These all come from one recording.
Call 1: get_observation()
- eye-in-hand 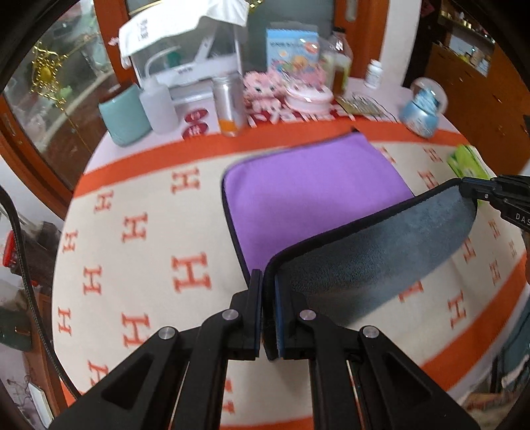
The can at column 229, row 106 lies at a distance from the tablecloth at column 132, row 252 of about eleven inches.
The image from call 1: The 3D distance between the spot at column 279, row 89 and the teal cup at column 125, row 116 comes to thirteen inches.
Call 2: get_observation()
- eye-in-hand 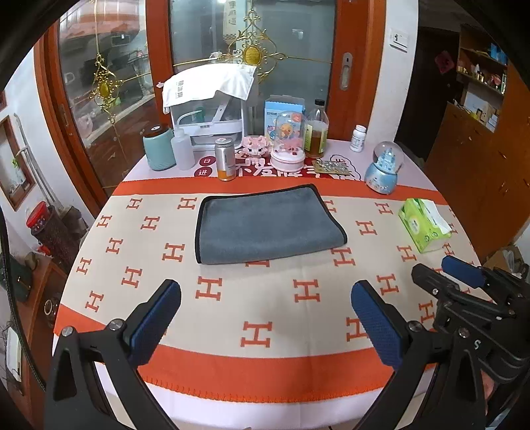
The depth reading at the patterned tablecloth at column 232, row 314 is twelve inches.
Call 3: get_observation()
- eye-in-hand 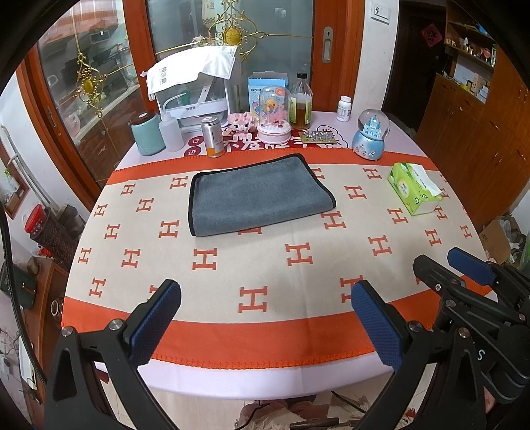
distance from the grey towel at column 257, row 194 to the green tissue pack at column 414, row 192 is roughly fifteen inches
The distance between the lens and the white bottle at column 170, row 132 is twenty-one inches.
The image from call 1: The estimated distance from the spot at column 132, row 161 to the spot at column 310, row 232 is fourteen inches.
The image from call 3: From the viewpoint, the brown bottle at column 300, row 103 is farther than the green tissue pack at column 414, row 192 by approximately seven inches.
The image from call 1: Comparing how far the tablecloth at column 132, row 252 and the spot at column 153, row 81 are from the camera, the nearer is the tablecloth at column 132, row 252.
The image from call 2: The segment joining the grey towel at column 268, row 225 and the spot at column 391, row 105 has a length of thirty inches.
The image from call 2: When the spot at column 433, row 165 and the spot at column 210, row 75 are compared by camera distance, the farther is the spot at column 433, row 165.
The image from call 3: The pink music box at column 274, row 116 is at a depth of twenty-one inches.
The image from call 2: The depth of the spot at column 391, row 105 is twenty-five inches.
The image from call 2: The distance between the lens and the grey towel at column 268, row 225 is seventeen inches.
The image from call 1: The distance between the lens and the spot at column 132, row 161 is thirteen inches.
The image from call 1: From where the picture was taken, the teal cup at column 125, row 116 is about twelve inches away.
